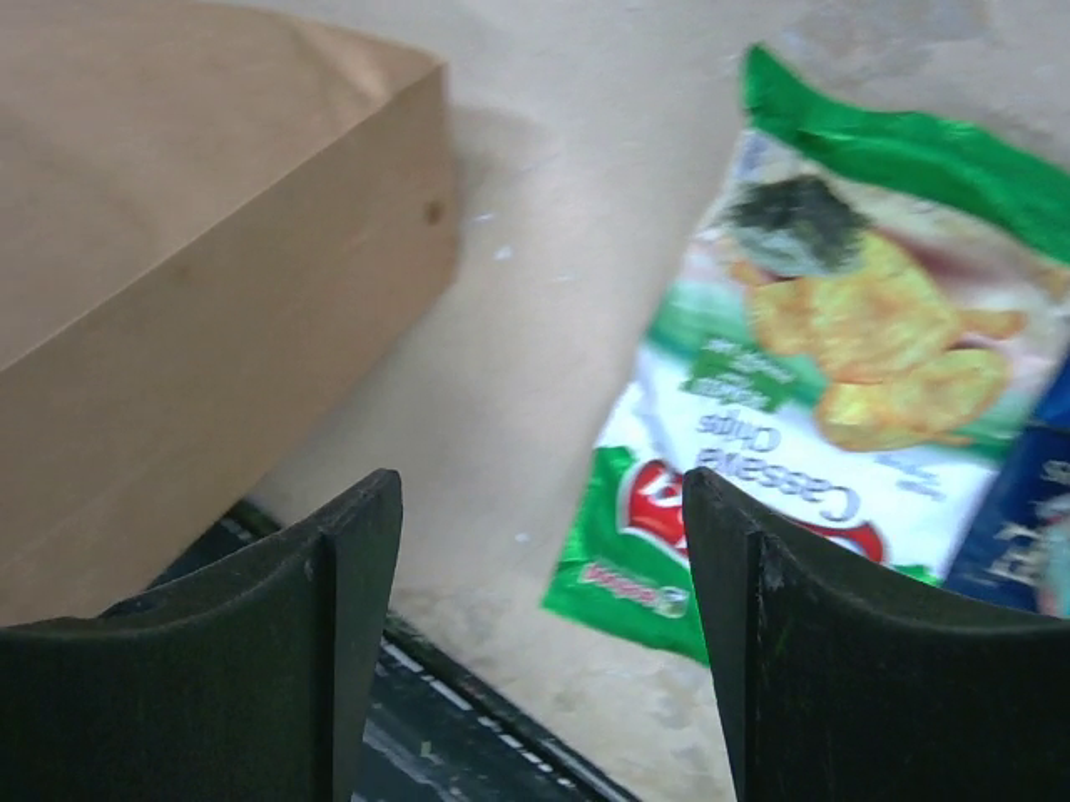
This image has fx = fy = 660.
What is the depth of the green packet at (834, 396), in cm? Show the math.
Real size ≈ 17.7 cm
Edge pixels: (650, 324), (1000, 461)
Apparent size = √((1000 − 650)² + (461 − 324)²) = 376 px
Depth = focal length × real size ÷ apparent size = 660 × 17.7 ÷ 376 = 31.1 cm
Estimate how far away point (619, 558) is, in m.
0.338
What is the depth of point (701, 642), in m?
0.339
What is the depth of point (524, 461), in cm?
38.3
